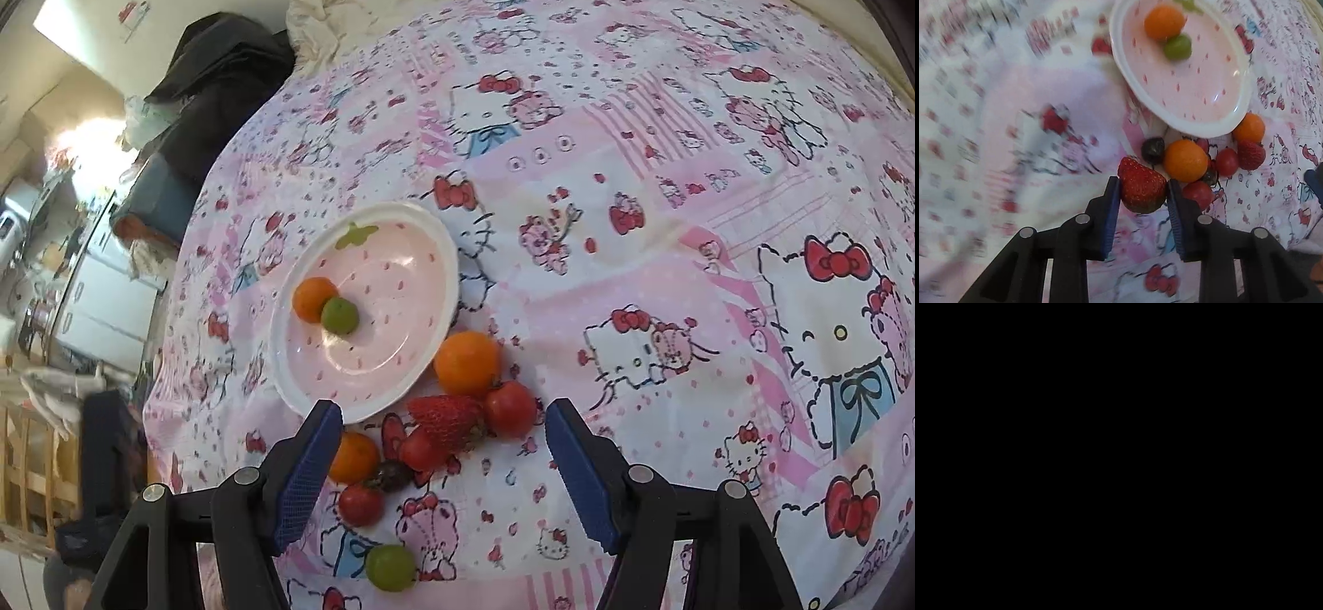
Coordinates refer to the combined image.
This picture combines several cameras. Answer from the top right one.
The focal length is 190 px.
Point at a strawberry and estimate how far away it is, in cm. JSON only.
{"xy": [1141, 189], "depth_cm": 11.1}
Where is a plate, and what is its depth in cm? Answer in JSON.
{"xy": [1198, 87], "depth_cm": 21.7}
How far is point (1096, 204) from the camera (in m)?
0.091
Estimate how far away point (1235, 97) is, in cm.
22.5
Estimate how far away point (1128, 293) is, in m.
0.127
